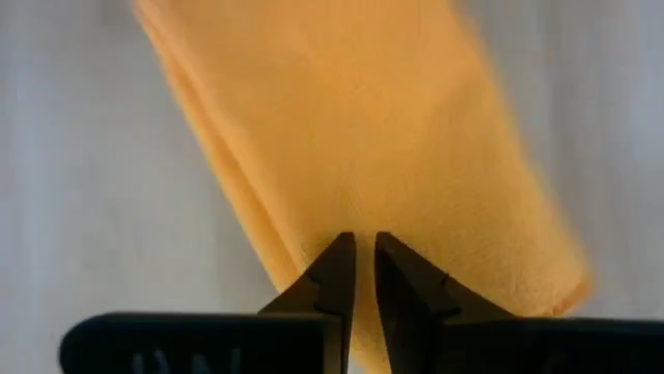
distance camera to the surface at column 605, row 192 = 12.3cm
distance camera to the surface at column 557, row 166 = 12.5cm
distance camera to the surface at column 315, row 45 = 10.6cm
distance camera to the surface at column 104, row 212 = 14.7cm
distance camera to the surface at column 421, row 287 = 6.7cm
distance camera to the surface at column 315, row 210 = 10.7cm
